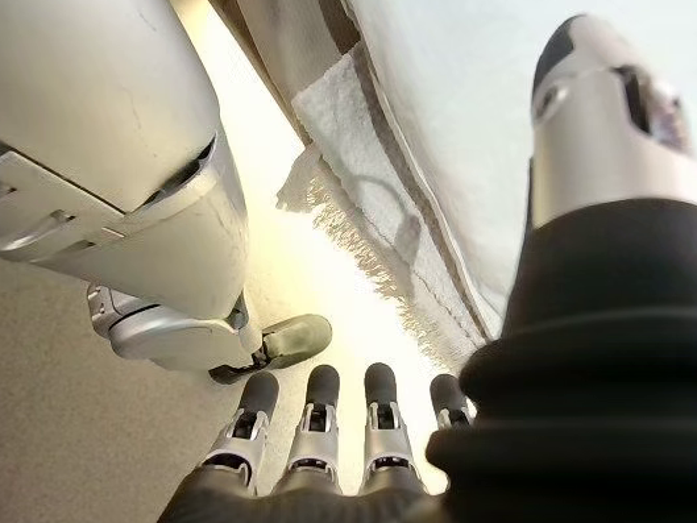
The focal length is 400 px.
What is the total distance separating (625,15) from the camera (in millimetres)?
234

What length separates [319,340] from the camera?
0.556m

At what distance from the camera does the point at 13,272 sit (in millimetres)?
586

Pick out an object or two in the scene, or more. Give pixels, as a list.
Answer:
- fringed hem [356,249]

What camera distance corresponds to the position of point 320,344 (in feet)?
1.823
